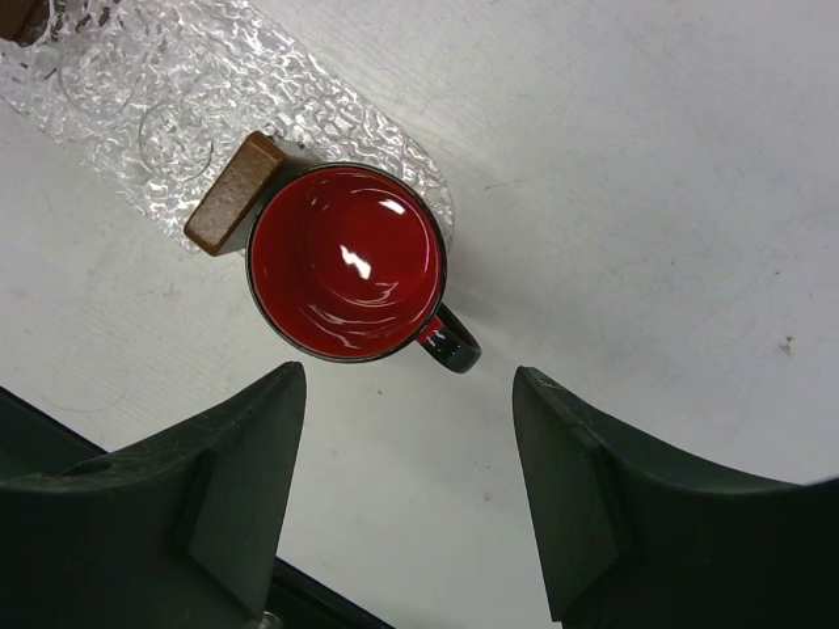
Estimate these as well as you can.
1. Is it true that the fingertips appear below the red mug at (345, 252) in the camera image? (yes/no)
Yes.
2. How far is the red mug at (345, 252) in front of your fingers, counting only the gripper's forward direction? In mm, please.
Something like 139 millimetres.
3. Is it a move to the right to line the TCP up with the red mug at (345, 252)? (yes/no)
no
